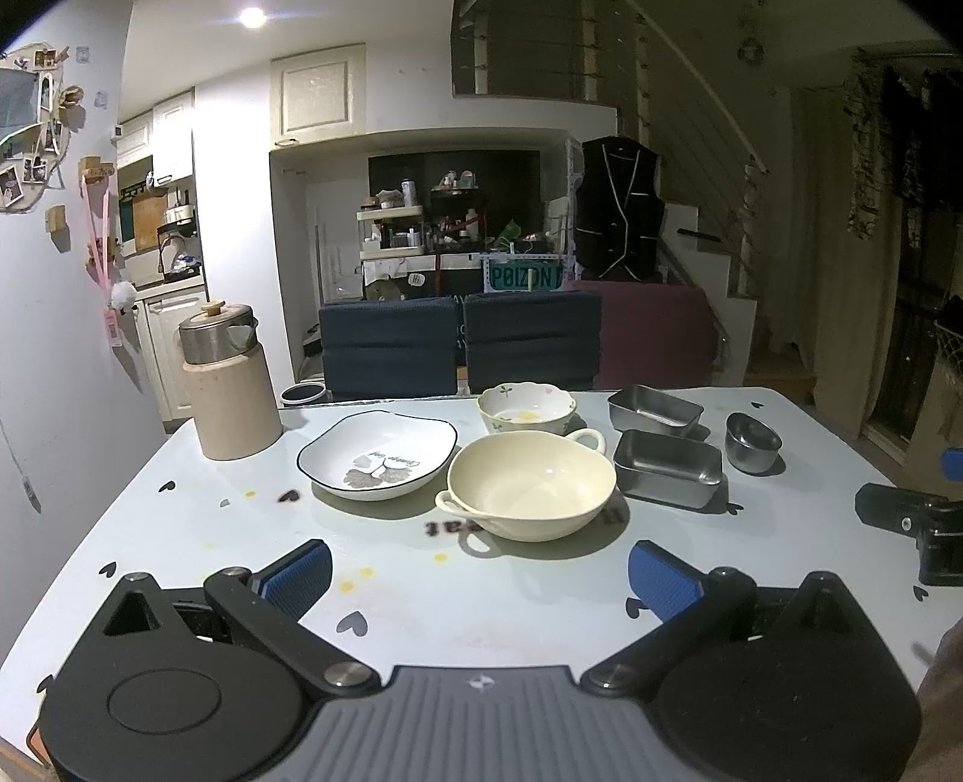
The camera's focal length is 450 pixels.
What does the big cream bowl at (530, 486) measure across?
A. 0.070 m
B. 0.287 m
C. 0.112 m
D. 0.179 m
D
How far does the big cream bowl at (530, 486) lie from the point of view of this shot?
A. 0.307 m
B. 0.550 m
B
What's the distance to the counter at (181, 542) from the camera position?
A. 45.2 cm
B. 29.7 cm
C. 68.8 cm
A
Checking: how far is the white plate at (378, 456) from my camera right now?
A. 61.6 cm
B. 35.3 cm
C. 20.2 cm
A
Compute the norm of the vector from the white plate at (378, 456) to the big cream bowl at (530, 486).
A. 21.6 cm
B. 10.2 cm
A
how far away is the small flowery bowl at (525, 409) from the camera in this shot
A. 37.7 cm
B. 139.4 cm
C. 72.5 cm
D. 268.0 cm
C
